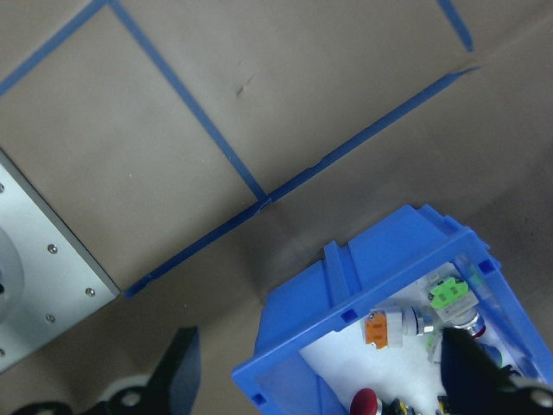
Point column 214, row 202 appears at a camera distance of 39 cm.
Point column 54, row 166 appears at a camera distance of 38 cm.
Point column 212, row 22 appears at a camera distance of 35 cm.
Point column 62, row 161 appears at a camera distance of 38 cm.
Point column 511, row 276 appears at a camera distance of 40 cm.
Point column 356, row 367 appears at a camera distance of 42 cm.
